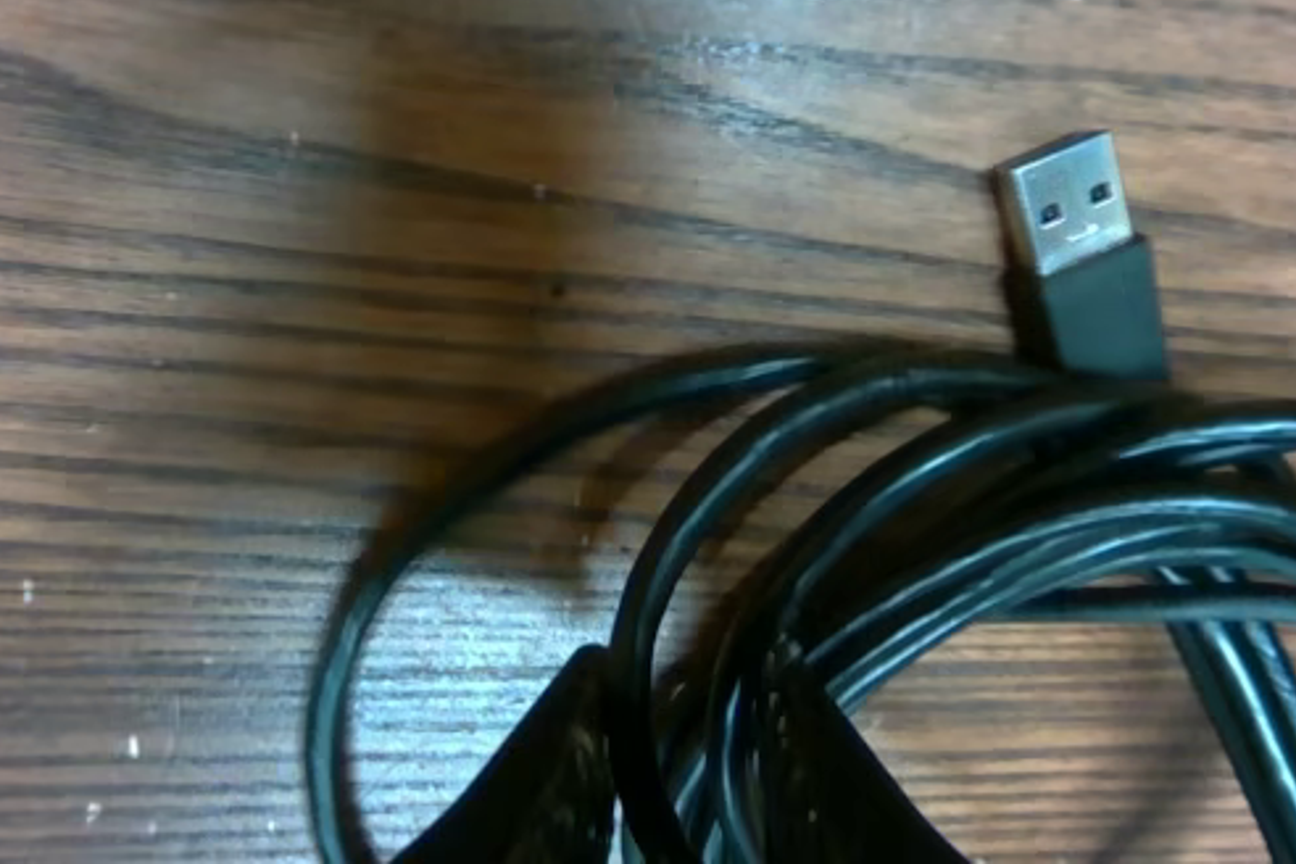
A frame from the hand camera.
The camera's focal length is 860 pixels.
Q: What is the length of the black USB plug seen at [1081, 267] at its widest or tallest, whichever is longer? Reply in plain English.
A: About 1.1 inches.
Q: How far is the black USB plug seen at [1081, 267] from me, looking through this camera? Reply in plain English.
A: It's about 4.0 inches away.
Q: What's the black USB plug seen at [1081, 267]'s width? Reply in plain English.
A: About 0.7 inches.
